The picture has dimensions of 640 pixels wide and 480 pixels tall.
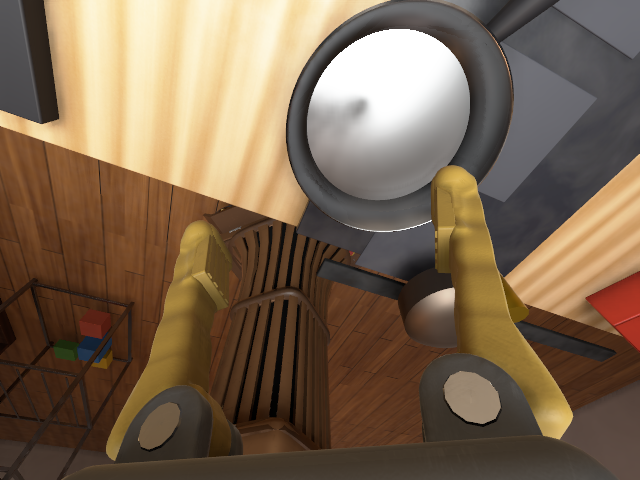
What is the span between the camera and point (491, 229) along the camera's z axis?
0.321m

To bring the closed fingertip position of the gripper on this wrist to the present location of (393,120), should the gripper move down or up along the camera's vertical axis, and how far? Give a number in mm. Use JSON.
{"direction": "up", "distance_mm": 96}

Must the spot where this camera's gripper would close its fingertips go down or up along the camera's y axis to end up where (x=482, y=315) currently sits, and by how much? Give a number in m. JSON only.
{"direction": "down", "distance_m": 0.028}

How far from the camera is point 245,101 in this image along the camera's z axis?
25.6 cm

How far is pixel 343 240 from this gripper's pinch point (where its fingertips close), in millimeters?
198

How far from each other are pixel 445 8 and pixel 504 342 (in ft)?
0.669

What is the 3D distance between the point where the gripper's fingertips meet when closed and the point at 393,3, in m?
0.146

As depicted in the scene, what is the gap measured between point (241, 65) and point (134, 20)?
0.283 ft

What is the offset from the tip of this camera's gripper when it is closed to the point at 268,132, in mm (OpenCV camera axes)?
(-51, -96, 136)

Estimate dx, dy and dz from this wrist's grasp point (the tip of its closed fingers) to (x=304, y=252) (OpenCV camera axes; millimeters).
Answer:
(-49, 49, 732)

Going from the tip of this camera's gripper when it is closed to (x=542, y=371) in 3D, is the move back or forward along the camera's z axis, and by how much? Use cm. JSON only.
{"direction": "back", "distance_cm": 8.3}

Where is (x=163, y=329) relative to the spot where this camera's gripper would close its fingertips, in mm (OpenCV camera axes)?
(-50, 38, -48)

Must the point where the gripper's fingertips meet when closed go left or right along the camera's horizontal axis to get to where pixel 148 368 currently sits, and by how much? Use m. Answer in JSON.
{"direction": "left", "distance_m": 0.048}

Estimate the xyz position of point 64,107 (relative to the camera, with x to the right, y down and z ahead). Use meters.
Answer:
(-0.239, -0.124, 0.259)

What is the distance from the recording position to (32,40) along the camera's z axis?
215mm

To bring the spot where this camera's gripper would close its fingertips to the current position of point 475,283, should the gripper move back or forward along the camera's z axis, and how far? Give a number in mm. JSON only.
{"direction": "back", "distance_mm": 63}

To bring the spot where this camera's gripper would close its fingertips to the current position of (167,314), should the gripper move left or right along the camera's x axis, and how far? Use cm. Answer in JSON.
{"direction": "left", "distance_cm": 5.3}

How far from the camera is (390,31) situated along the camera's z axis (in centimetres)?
21.0

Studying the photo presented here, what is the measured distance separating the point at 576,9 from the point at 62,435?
4.044 metres

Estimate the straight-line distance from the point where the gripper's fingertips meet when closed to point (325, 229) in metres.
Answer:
0.186
